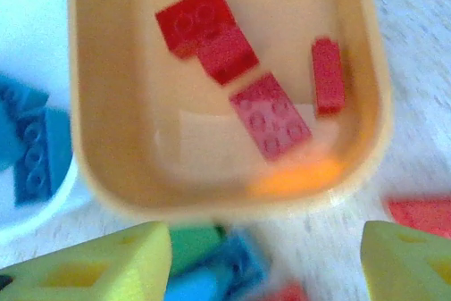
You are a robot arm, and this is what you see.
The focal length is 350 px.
<question>Seen from the wrist camera, if the arm fetches the blue brick at (x=43, y=129) and brings it back to the gripper's starting point, is the trip back a move to the left?</question>
<answer>No</answer>
<question>To get closer to the blue brick at (x=43, y=129), which way should the gripper slide sideways in the camera's view, left or right?</question>
<answer>Left</answer>
